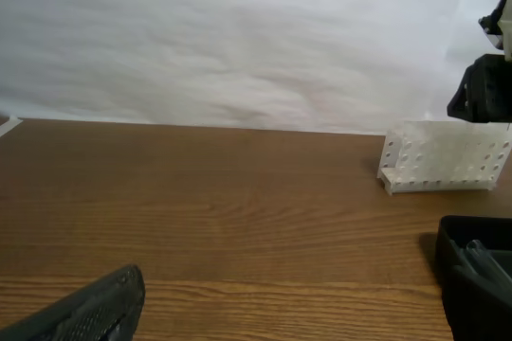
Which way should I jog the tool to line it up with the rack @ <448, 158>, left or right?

The rack @ <448, 158>? right.

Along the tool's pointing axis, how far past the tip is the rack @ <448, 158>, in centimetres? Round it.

Approx. 34 centimetres.

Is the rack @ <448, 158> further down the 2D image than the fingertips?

No.

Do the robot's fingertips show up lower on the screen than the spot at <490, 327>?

No.

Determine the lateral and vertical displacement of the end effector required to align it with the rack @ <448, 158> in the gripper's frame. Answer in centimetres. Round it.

It's 22 centimetres to the right and 11 centimetres down.

